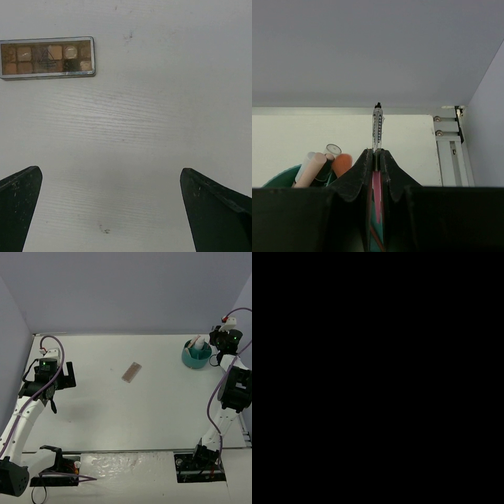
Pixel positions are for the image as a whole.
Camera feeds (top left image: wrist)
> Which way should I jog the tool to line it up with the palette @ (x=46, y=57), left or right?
Left
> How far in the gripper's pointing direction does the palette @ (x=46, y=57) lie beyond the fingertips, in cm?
Approximately 20.5 cm
